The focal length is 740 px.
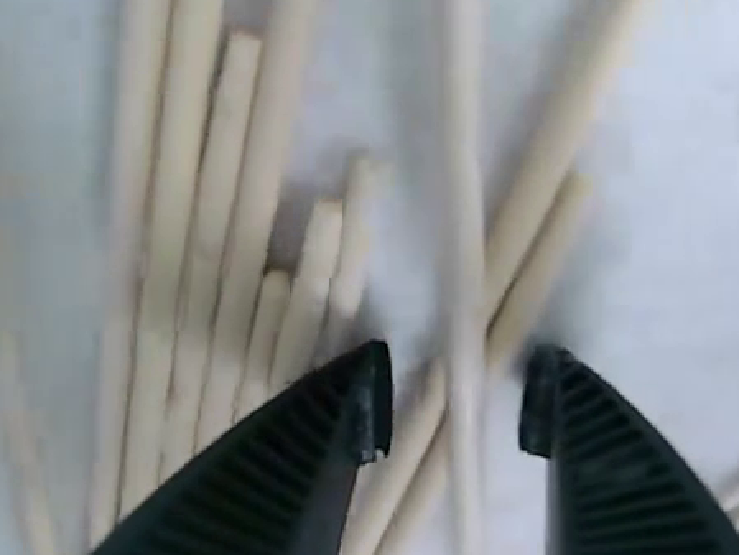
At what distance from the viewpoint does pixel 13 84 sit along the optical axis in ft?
0.336

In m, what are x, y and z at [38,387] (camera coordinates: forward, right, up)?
(0.128, -0.054, -0.018)

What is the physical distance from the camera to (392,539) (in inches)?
5.44

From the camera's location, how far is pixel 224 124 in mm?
100

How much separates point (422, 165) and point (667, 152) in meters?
0.033

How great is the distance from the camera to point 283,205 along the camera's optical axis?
0.353ft

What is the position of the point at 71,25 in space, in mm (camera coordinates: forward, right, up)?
(98, -37, 32)

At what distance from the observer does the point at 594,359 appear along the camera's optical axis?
11.5cm

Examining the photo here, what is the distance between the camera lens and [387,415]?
4.72 inches

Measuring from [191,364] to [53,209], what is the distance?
31 millimetres

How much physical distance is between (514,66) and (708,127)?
0.027 metres

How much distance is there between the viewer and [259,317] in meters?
0.116

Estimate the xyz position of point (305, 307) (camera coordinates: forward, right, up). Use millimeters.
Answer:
(114, -10, -4)

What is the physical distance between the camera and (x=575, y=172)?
10.0cm

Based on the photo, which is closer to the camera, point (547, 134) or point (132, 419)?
point (547, 134)

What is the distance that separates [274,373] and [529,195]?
0.163 feet

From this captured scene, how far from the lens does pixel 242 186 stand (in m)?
0.104

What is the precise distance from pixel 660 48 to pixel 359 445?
7.1 cm

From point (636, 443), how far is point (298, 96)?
64 millimetres

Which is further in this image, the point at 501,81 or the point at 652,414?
the point at 652,414
